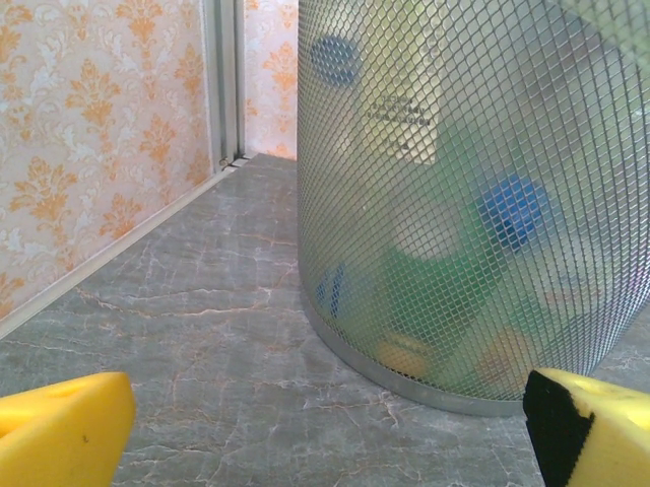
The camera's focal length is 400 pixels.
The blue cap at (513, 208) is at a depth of 14 cm.
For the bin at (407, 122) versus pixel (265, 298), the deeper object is pixel (265, 298).
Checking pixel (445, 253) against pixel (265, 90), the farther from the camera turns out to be pixel (265, 90).
